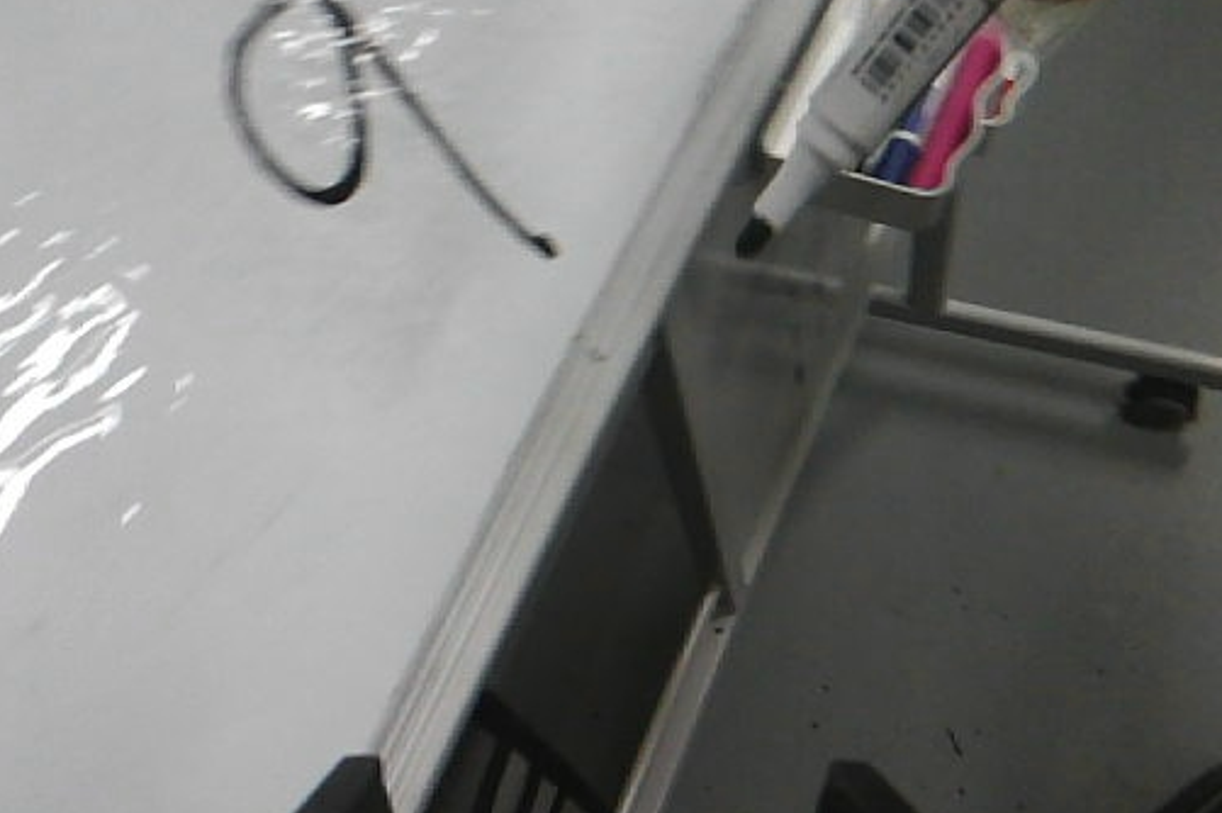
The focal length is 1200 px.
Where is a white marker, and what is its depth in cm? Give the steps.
Pixel: (845, 108)
Edges: (834, 69), (895, 122)
Apparent size = √((895 − 834)² + (122 − 69)²) = 81 px
Real size ≈ 1.4 cm
Distance from the camera = focal length × real size / apparent size = 1200 × 1.4 / 81 = 20.7 cm
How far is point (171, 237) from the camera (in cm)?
26.7
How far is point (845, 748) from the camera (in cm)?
110.1
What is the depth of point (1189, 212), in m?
1.268
